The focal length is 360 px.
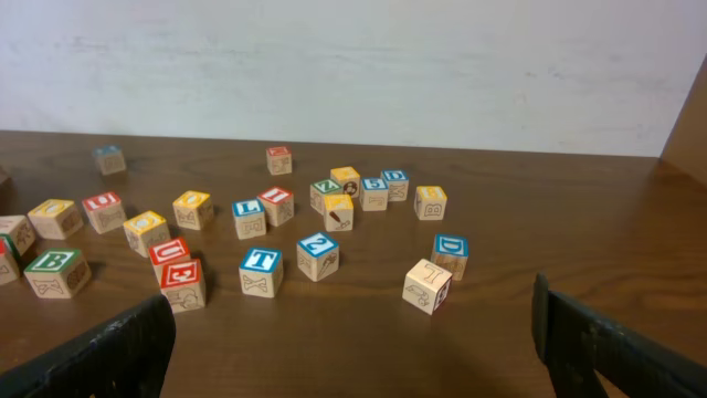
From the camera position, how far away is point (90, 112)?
591mm

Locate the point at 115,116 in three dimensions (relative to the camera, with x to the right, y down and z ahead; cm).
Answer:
(-39.4, -13.5, 59.6)

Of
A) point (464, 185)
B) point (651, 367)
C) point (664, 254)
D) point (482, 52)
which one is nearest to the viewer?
point (651, 367)

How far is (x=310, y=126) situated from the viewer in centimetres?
60.8

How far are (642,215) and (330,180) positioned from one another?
41.8cm

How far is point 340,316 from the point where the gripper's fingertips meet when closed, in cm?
22.2

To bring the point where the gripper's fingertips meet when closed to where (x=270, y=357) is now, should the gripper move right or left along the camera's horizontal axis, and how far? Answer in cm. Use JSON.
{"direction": "left", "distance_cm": 6.0}

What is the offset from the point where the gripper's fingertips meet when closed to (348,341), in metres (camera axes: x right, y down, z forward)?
(-0.001, 0.079, 0.190)

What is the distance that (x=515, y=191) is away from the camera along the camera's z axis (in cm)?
50.9

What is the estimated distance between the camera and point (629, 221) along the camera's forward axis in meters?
0.456

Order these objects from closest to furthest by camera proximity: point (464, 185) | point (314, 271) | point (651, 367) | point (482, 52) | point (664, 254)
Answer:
point (651, 367) → point (314, 271) → point (664, 254) → point (464, 185) → point (482, 52)

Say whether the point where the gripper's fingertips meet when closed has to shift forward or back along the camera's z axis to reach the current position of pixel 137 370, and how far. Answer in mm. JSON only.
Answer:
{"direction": "back", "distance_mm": 17}

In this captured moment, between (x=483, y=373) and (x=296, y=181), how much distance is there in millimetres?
331

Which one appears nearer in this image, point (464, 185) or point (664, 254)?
point (664, 254)

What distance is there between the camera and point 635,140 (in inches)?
24.92

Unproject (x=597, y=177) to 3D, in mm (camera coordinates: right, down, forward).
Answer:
(390, -32, 562)

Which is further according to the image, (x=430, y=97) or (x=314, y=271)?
(x=430, y=97)

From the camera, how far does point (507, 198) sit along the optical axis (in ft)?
1.616

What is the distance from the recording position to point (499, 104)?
595mm

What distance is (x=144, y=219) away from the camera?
0.356 metres

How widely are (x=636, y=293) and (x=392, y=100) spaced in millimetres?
409

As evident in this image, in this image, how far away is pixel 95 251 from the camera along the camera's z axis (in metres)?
0.359

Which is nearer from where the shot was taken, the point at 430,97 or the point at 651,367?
the point at 651,367

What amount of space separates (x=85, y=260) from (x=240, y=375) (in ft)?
0.608

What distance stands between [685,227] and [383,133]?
0.431 metres

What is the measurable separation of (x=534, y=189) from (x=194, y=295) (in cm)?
46.3

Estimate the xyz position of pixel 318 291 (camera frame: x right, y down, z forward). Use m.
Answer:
(-0.029, 0.086, 0.328)
